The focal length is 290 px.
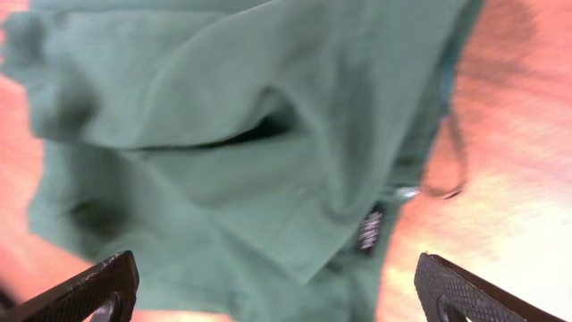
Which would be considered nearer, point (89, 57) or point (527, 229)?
point (527, 229)

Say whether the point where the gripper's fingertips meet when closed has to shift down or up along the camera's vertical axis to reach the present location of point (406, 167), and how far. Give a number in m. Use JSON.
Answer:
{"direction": "up", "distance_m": 0.030}

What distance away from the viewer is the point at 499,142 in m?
0.175

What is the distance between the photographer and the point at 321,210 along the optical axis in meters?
0.190

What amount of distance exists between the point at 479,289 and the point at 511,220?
5.70 inches

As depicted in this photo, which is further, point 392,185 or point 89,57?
point 89,57

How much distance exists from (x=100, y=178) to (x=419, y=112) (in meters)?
0.347

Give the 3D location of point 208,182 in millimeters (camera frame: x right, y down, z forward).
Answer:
(-60, 18, 233)

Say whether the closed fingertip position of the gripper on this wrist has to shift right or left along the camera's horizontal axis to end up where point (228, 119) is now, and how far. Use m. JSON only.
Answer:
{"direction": "left", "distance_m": 0.041}

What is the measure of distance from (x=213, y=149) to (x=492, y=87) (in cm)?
19.6

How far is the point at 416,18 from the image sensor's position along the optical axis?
18.5 centimetres

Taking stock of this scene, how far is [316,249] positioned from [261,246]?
4.9 cm

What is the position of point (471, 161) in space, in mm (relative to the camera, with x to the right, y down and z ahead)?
(119, 1, 183)

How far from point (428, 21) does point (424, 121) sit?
6.3 centimetres

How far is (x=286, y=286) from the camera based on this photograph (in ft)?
0.737

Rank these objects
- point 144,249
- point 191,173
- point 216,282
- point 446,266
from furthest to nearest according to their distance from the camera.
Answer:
point 144,249 > point 216,282 > point 191,173 > point 446,266

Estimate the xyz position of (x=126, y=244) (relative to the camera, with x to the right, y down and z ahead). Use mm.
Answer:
(-172, 93, 315)

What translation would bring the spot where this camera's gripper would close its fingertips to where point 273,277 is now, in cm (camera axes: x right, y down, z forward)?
(-0.8, 5.8, 13.4)

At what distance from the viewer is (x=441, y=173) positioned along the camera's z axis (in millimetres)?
191

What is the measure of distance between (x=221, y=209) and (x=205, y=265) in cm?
7.5

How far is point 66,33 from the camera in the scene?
333 millimetres

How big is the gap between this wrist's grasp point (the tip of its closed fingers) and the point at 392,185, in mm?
108

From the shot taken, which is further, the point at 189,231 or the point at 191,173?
the point at 189,231

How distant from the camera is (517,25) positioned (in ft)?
0.540

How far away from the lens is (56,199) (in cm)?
37.4

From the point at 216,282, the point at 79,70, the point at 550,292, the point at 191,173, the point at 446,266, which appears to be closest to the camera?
the point at 446,266

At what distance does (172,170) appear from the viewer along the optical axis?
0.815 feet
